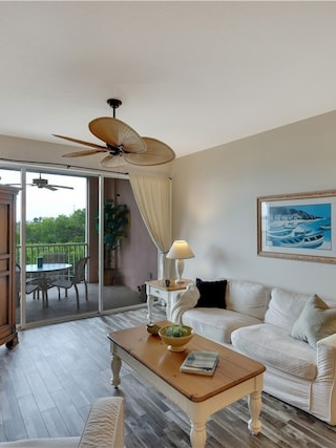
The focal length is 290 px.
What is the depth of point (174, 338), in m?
2.205
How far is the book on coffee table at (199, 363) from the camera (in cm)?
201.2
